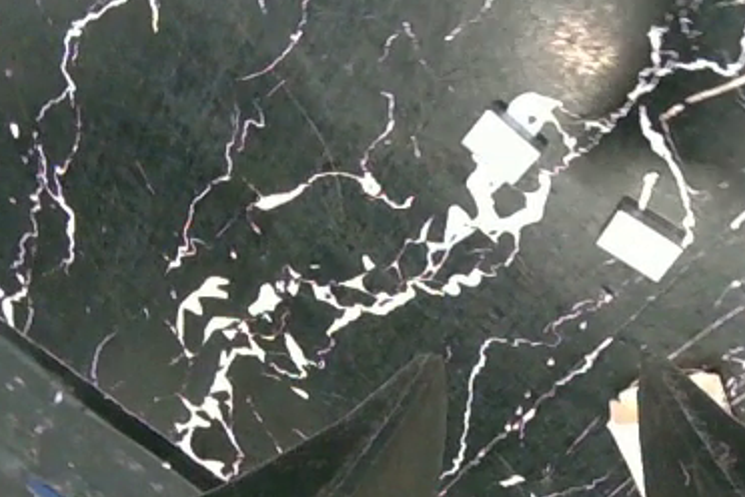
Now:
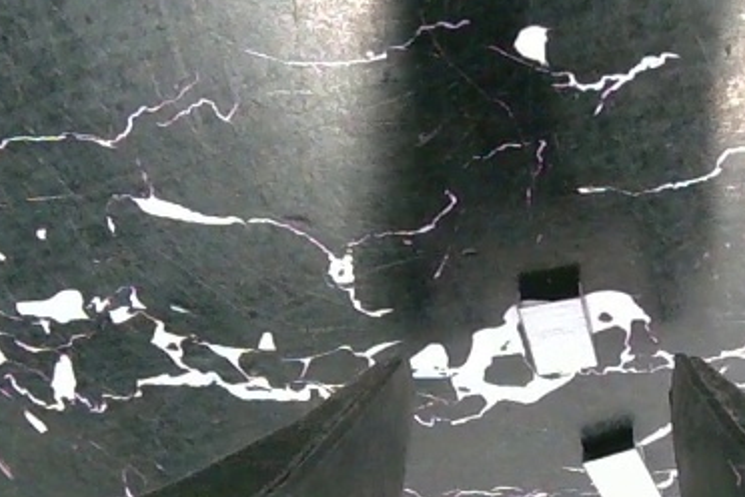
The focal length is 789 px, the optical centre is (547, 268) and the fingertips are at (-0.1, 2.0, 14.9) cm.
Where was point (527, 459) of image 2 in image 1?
[575, 269]
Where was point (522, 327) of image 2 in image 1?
[487, 160]
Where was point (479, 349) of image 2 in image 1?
[478, 194]
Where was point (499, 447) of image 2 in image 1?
[550, 269]
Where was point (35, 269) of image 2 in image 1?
[243, 280]
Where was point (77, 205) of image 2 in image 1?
[236, 225]
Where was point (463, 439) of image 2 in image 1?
[522, 275]
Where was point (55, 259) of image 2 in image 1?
[247, 267]
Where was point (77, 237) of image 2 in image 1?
[247, 246]
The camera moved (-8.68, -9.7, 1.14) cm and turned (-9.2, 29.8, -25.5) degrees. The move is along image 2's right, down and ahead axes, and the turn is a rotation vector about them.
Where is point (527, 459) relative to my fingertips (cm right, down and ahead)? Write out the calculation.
Same point in image 1: (575, 269)
Lens distortion: small
Corrected for the turn = (575, 269) rotated by (9.2, -29.8, 25.5) degrees = (171, 48)
Shift in y = 48 - 459 = -411 px
Pixels from centre = 48 - 268 = -220 px
Depth = (focal length · move down - pixels from centre · move ahead) / shift = (789 · (-9.7) - (-220) · 1.14) / (-411) = (-7653.3 - (-250.8)) / (-411) = -7402.5 / (-411) = 18.0 cm
Right of the camera = (x - centre x) · depth / focal length = (527 - 547) · 18.0 / 789 = -0.5 cm
Down from the camera = (y - centre y) · depth / focal length = (459 - 268) · 18.0 / 789 = 4.4 cm
From the fingertips = (right, down, depth) - fingertips = (-0.5, 4.4, 18.0) - (-0.1, 2.0, 14.9) = (-0.4, 2.4, 3.1) cm
Is that point where the fingertips would close? no
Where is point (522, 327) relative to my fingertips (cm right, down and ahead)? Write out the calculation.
Same point in image 1: (487, 160)
Lens distortion: small
Corrected for the turn = (487, 160) rotated by (9.2, -29.8, 25.5) degrees = (119, -128)
Shift in y = -128 - 327 = -455 px
Pixels from centre = -128 - 268 = -396 px
Depth = (focal length · move down - pixels from centre · move ahead) / shift = (789 · (-9.7) - (-396) · 1.14) / (-455) = (-7653.3 - (-451.44)) / (-455) = -7201.86 / (-455) = 15.8 cm
Right of the camera = (x - centre x) · depth / focal length = (522 - 547) · 15.8 / 789 = -0.5 cm
Down from the camera = (y - centre y) · depth / focal length = (327 - 268) · 15.8 / 789 = 1.2 cm
From the fingertips = (right, down, depth) - fingertips = (-0.5, 1.2, 15.8) - (-0.1, 2.0, 14.9) = (-0.4, -0.8, 0.9) cm
Is that point where the fingertips would close? maybe
